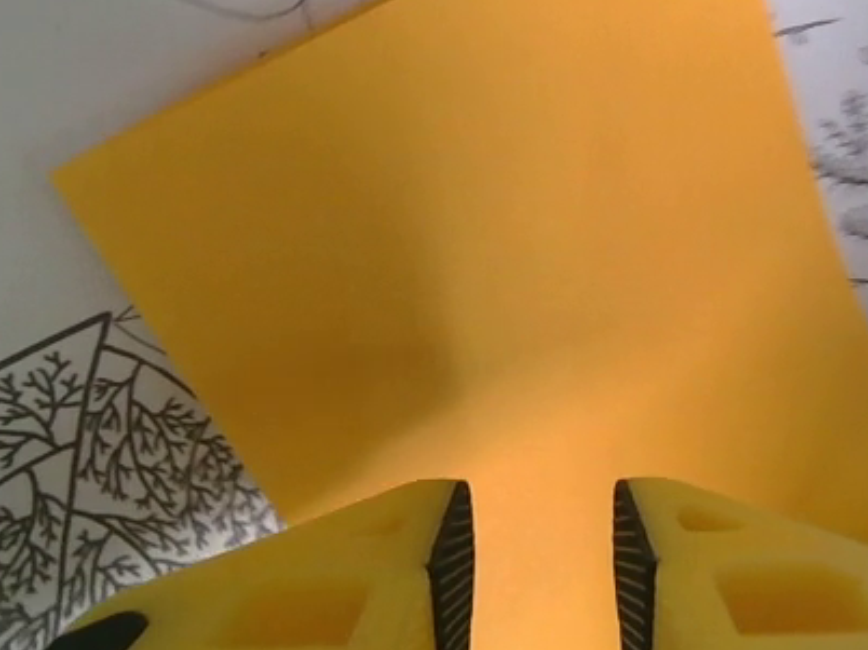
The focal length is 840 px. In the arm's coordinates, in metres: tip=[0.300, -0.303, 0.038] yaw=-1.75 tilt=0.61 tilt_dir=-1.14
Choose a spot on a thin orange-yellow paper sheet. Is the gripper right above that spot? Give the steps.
Thin orange-yellow paper sheet: pixel (499, 238)
Where the gripper would land: (458, 445)
Error right in the picture ≈ 0.006 m
Error up in the picture ≈ 0.028 m
Picture right, in the arm's axes = (cos(yaw), sin(yaw)) = (cos(-1.75), sin(-1.75)) = (-0.178, -0.984)
Picture up, in the arm's axes = (-sin(yaw), cos(yaw)) = (0.984, -0.178)
Move = error right × picture right + error up × picture up = 0.006 × (-0.178, -0.984) + 0.028 × (0.984, -0.178) = (0.026, -0.011) m
New position = tip + move = (0.300, -0.303) + (0.026, -0.011) = (0.326, -0.314) m
Length of the move = √(0.026² + (-0.011)²) = 0.028 m
Lined up (within 0.02 m)? 0.028 ≥ 0.02, so no
